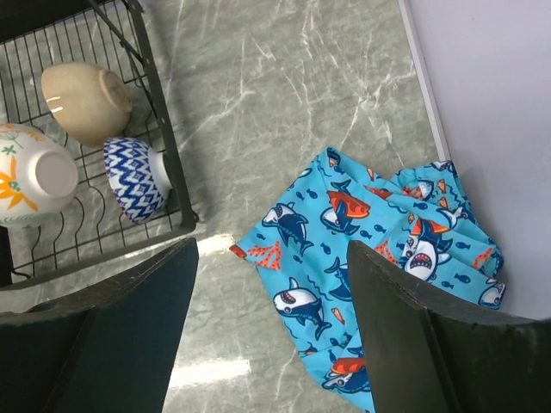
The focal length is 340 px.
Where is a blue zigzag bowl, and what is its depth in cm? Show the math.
Position in the image: (136, 172)
Edges: (126, 138), (150, 219)
Size in pixels = √((150 − 126)² + (219 − 138)²) = 84 px
True size ≈ 10.3 cm
Distance = focal length × true size / size in pixels = 340 × 10.3 / 84 = 41.7 cm
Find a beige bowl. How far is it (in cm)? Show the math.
Position in the image: (89, 99)
Edges: (55, 117), (121, 80)
Size in pixels = √((121 − 55)² + (117 − 80)²) = 76 px
True size ≈ 10.1 cm
Distance = focal length × true size / size in pixels = 340 × 10.1 / 76 = 45.2 cm
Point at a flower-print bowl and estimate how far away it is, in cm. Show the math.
Position in the image: (39, 172)
Edges: (39, 132), (39, 224)
Size in pixels = 224 − 132 = 92 px
True size ≈ 10.5 cm
Distance = focal length × true size / size in pixels = 340 × 10.5 / 92 = 38.8 cm
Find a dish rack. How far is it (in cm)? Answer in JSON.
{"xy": [100, 32], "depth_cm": 55.3}
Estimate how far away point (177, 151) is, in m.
0.48
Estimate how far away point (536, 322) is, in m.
0.04
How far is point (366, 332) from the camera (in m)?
0.11
